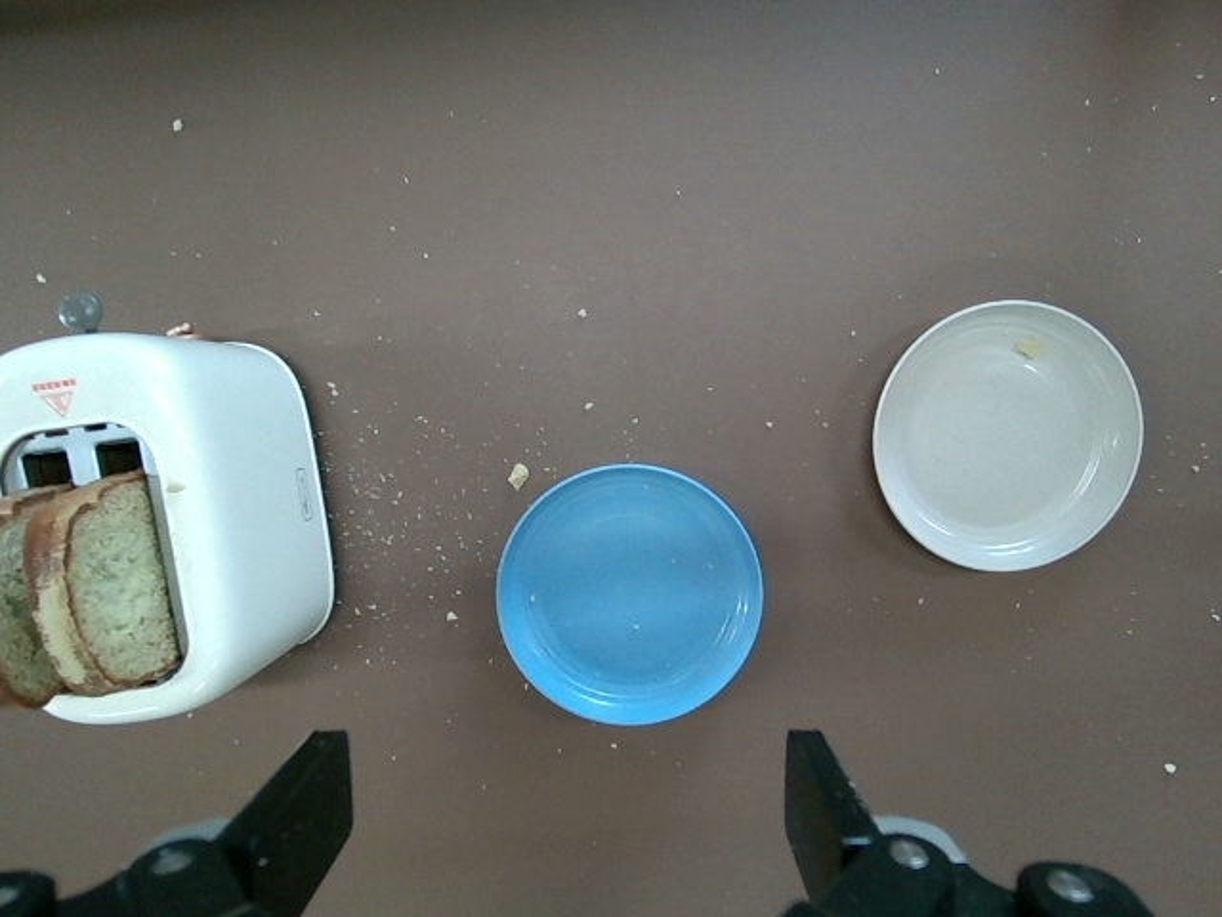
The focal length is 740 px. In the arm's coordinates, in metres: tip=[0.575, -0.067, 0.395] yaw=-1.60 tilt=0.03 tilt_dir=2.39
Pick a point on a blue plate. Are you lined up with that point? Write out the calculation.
Blue plate: pixel (631, 595)
Spot straight below the gripper: (616, 490)
Offset right in the picture ≈ 0.010 m
Offset up in the picture ≈ -0.082 m
Picture right, in the arm's axes = (cos(yaw), sin(yaw)) = (cos(-1.60), sin(-1.60)) = (-0.029, -1.000)
Picture up, in the arm's axes = (-sin(yaw), cos(yaw)) = (1.000, -0.029)
Move = offset right × picture right + offset up × picture up = 0.010 × (-0.029, -1.000) + (-0.082) × (1.000, -0.029) = (-0.082, -0.008) m
Goal = tip + move = (0.575, -0.067) + (-0.082, -0.008) = (0.493, -0.075) m
Distance to move = √((-0.082)² + (-0.008)²) = 0.082 m
Lined up (within 0.02 m)? 0.082 ≥ 0.02, so no
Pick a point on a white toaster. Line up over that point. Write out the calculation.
White toaster: pixel (230, 497)
Spot straight below the gripper: (616, 490)
Offset right in the picture ≈ -0.221 m
Offset up in the picture ≈ 0.018 m
Picture right, in the arm's axes = (cos(yaw), sin(yaw)) = (cos(-1.60), sin(-1.60)) = (-0.029, -1.000)
Picture up, in the arm's axes = (-sin(yaw), cos(yaw)) = (1.000, -0.029)
Move = offset right × picture right + offset up × picture up = -0.221 × (-0.029, -1.000) + 0.018 × (1.000, -0.029) = (0.024, 0.220) m
Goal = tip + move = (0.575, -0.067) + (0.024, 0.220) = (0.599, 0.153) m
Distance to move = √(0.024² + 0.220²) = 0.221 m
Already lined up (within 0.02 m)? 0.221 ≥ 0.02, so no
